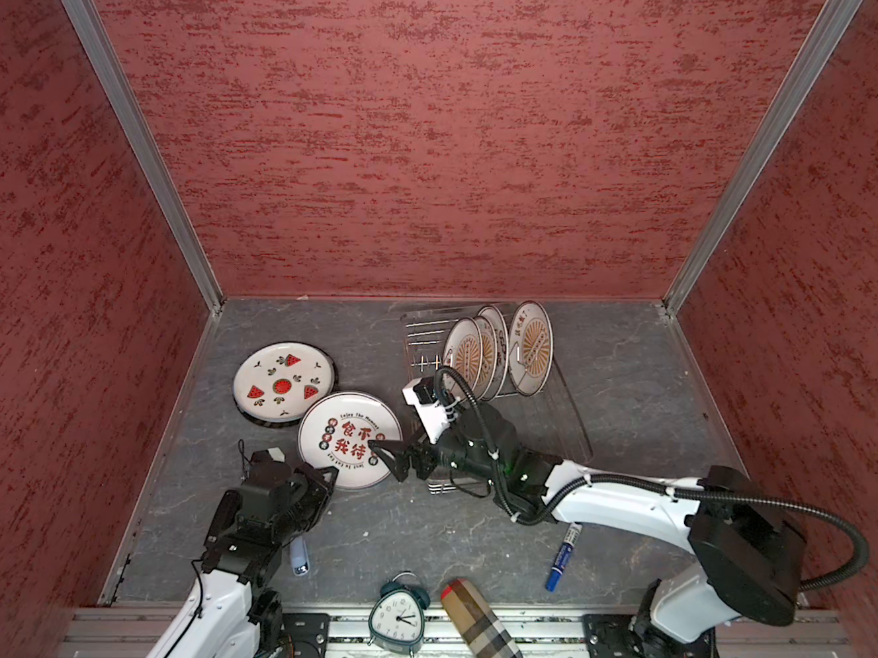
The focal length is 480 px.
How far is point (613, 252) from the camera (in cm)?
117.9
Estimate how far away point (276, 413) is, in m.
0.982
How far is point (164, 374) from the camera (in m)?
1.048
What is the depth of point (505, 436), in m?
0.603
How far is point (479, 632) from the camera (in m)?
0.733
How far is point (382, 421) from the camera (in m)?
0.934
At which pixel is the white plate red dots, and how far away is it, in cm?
(487, 312), 101.5 cm
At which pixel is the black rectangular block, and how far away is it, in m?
(216, 540), 0.643 m
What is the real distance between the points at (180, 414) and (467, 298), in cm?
74.6
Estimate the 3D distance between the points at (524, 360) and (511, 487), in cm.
46.3
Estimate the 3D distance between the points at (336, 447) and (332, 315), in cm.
43.2
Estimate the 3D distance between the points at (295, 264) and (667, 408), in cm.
93.2
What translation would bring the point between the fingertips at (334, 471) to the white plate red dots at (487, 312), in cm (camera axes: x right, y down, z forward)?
29.6, -29.6, 15.6
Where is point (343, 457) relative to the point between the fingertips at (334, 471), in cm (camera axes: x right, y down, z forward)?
1.3, -1.9, 2.2
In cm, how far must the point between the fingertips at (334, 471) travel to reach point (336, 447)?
4.5
